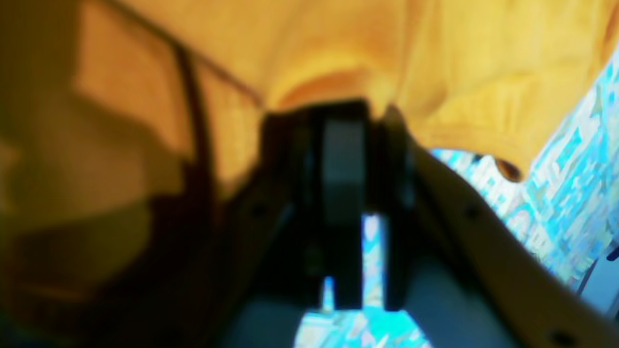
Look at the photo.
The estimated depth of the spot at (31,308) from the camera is 9.5 centimeters.
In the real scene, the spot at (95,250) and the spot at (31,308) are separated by 1.5 centimeters, point to point.
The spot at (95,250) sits 9.7 centimeters from the camera.
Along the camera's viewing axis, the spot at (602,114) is 29.6 centimeters out.
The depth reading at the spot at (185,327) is 6.3 centimeters.
